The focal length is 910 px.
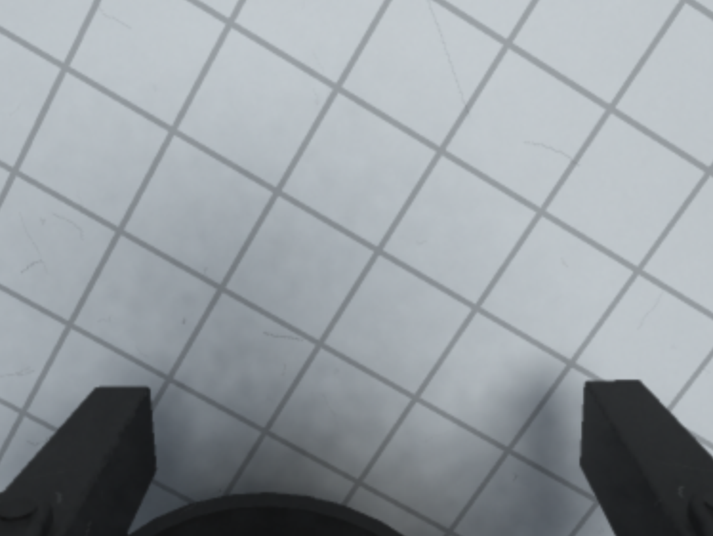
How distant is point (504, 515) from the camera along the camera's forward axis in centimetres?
20.1

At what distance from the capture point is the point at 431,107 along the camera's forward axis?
6.98 inches

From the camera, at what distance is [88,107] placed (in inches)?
7.02

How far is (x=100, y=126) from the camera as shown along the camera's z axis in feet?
0.588

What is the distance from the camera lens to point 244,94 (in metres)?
0.177

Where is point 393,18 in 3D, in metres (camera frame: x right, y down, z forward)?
(0.007, -0.047, 0.173)

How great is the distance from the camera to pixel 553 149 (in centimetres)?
17.9

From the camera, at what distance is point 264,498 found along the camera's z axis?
0.179 metres

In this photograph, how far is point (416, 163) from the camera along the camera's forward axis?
0.591 ft

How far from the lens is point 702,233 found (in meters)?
0.183

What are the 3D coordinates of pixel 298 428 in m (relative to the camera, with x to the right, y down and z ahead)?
(-0.013, 0.035, 0.196)
